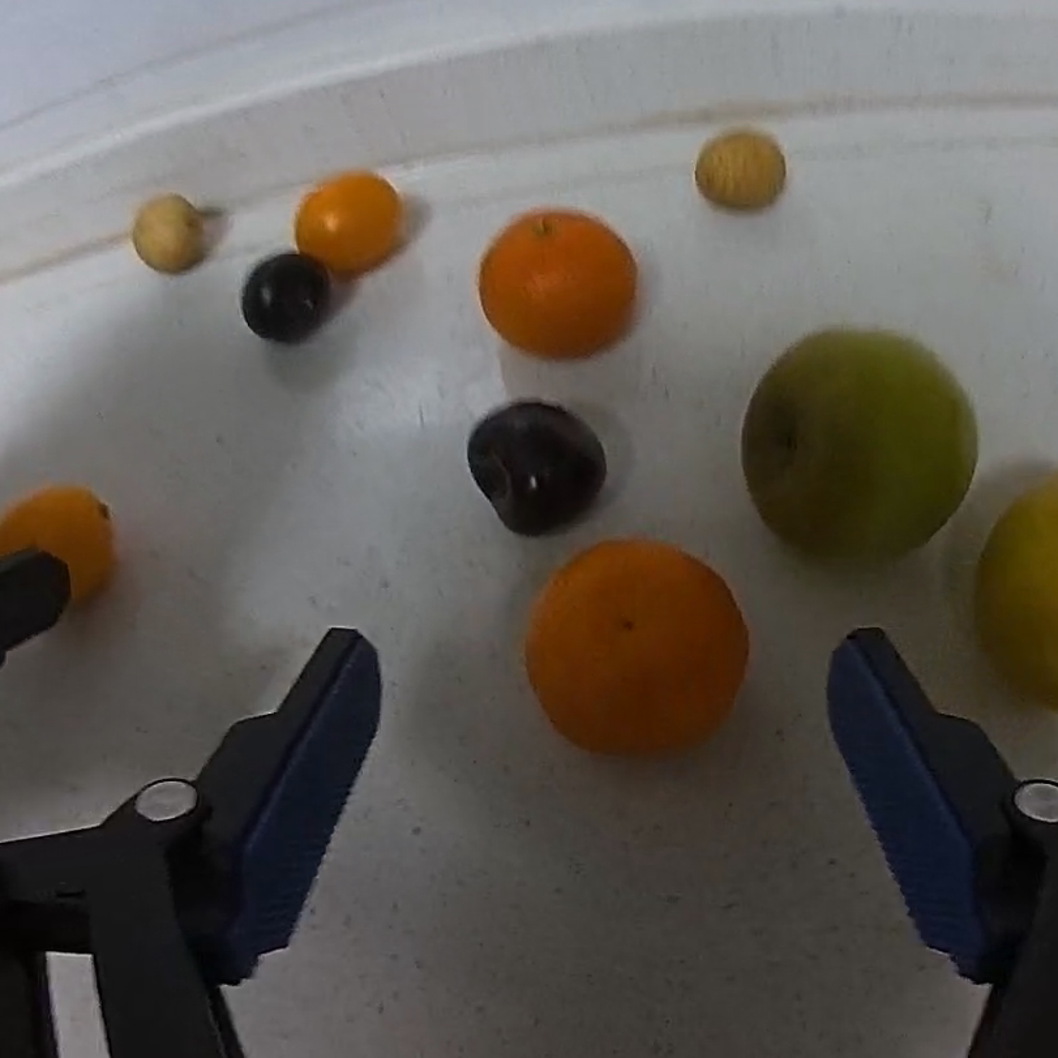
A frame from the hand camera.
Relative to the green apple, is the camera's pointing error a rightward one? no
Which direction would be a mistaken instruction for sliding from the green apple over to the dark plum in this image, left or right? right
